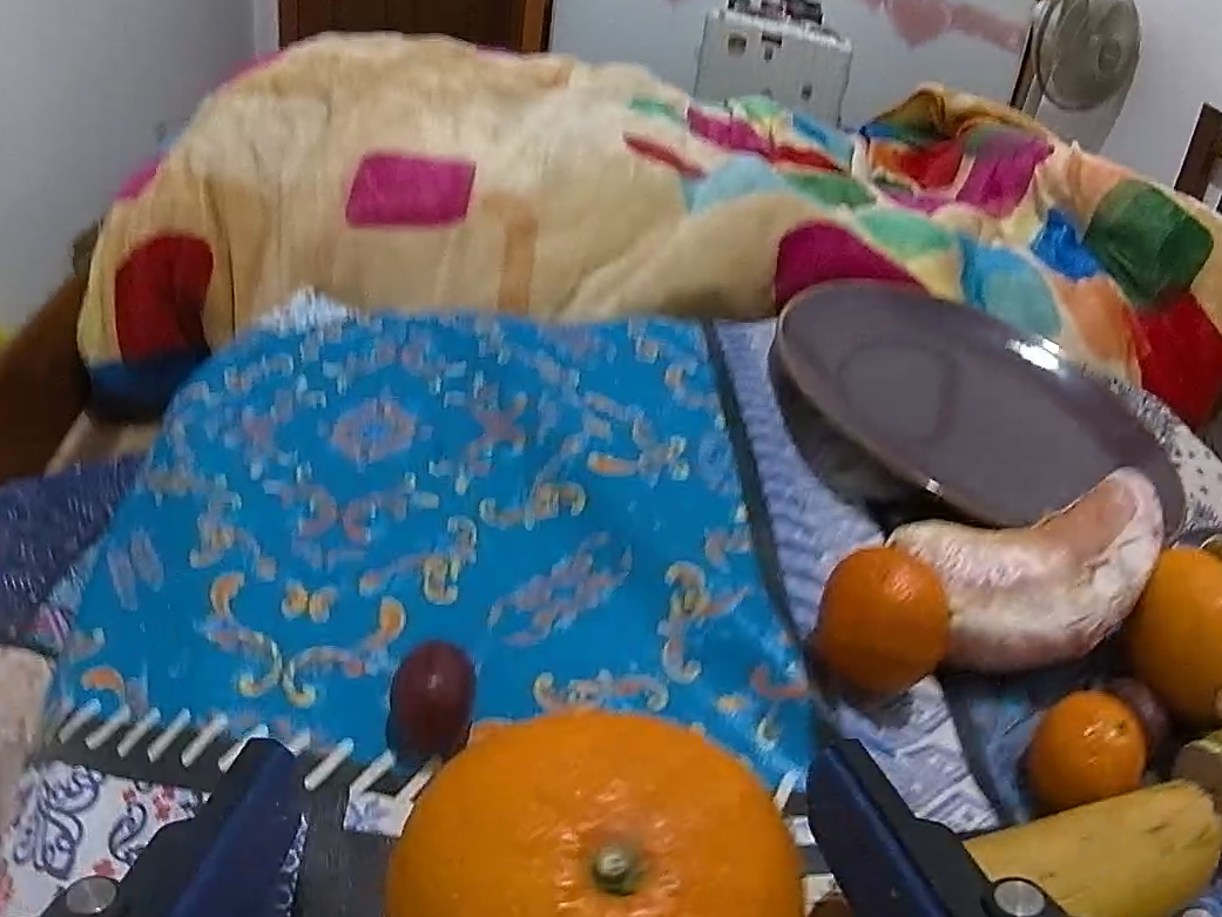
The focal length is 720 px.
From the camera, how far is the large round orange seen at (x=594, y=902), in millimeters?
Somewhere near 85 millimeters.

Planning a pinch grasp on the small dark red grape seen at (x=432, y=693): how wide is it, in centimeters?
roughly 1.8 centimeters

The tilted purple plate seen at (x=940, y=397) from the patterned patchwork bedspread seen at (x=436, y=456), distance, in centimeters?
About 21.4 centimeters, straight-line.

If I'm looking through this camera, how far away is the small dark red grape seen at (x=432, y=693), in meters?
Looks like 0.150 meters.

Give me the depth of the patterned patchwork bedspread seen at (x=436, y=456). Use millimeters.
The patterned patchwork bedspread seen at (x=436, y=456) sits about 229 millimeters away.

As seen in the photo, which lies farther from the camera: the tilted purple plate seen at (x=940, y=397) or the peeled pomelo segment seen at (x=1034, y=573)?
The tilted purple plate, I'd say.

